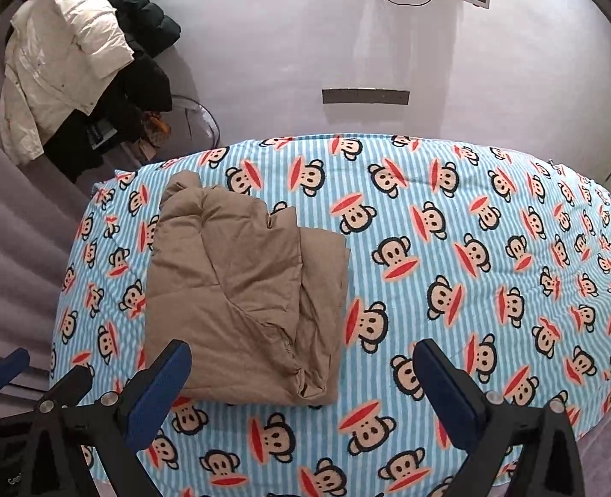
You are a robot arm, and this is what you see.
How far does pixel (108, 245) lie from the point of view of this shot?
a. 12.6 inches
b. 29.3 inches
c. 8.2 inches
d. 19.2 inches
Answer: d
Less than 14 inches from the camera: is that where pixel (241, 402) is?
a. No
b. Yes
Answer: b
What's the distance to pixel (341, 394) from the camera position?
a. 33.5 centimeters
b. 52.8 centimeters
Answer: a
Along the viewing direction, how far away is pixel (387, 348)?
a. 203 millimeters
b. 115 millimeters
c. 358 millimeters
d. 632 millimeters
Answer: c
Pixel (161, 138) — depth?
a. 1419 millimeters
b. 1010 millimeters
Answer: b
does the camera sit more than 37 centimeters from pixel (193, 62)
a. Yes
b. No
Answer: a
